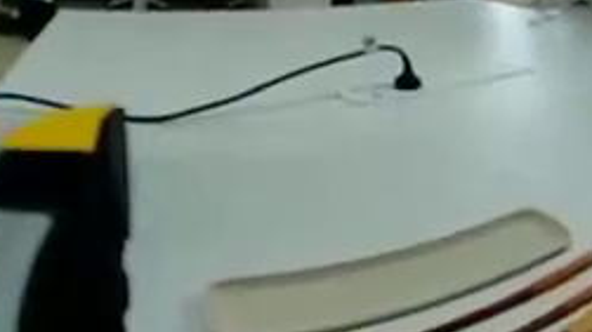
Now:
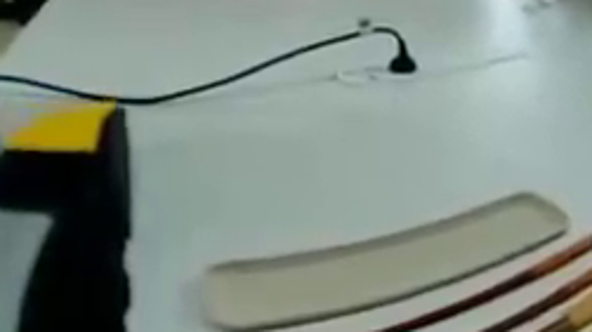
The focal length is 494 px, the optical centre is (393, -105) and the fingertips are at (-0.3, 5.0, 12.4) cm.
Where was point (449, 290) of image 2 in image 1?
[451, 307]
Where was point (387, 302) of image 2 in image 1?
[389, 318]
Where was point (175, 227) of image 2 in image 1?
[179, 241]
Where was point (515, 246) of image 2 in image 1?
[517, 262]
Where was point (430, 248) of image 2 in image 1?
[432, 265]
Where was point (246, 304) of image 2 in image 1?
[250, 321]
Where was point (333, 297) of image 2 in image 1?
[336, 314]
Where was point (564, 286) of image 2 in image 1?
[565, 301]
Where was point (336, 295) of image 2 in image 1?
[338, 311]
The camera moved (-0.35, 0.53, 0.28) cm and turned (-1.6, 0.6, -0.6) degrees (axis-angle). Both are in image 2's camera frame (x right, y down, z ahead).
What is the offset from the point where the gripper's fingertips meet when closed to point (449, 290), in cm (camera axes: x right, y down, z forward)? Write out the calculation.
Same point in image 1: (451, 307)
Lens distortion: too large to triangulate
Depth by eye: about 21.5 cm
Right of the camera: about 3.2 cm
Down from the camera: about 22.8 cm
Offset = (right, down, depth) - fingertips = (3.2, 22.8, 21.5) - (-0.3, 5.0, 12.4) = (3.5, 17.8, 9.1) cm
Would the fingertips close on that exact spot? no
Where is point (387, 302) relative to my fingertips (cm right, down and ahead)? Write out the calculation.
Same point in image 1: (389, 318)
Lens distortion: too large to triangulate
Depth by eye: about 20.5 cm
Right of the camera: about -0.3 cm
Down from the camera: about 22.7 cm
Offset = (right, down, depth) - fingertips = (-0.3, 22.7, 20.5) - (-0.3, 5.0, 12.4) = (0.0, 17.7, 8.1) cm
Would the fingertips close on that exact spot? no
